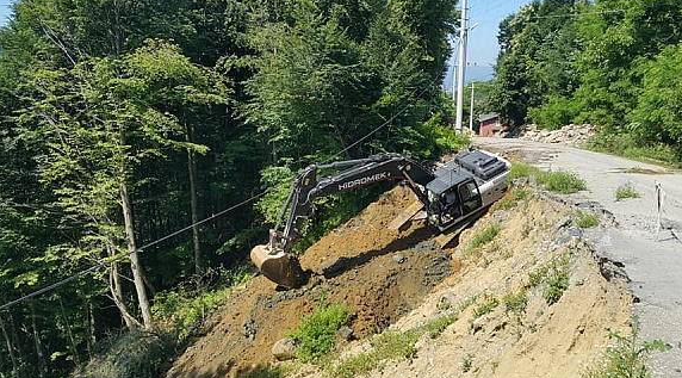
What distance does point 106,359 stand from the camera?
548 inches

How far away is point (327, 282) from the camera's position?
11.8 metres

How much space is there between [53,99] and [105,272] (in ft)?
16.8

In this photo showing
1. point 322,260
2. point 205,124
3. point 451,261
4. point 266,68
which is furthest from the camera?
point 205,124

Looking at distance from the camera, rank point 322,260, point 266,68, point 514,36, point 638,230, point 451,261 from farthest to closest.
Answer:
point 514,36
point 266,68
point 322,260
point 451,261
point 638,230

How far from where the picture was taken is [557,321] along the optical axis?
20.2 ft

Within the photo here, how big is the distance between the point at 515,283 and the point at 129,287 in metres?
15.4

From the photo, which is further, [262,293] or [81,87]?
[81,87]

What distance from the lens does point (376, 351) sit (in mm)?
8705

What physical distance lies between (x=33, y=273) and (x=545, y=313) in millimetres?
15017

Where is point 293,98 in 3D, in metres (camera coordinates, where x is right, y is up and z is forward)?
(-1.34, 2.59, 15.62)

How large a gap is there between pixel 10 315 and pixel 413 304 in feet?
50.8

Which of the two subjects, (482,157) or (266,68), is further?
(266,68)

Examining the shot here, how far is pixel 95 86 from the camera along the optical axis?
51.0 feet

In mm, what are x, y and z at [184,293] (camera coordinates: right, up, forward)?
(-4979, -3331, 17453)

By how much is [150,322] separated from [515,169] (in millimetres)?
11426

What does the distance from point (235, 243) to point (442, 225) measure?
9305 mm

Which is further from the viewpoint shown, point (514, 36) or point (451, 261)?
point (514, 36)

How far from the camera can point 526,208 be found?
11.0 metres

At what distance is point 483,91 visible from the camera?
200ft

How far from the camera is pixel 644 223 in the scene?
8.58m

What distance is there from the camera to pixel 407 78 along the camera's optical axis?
1704cm

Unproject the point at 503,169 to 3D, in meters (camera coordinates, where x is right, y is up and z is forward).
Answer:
(3.69, 0.43, 12.39)
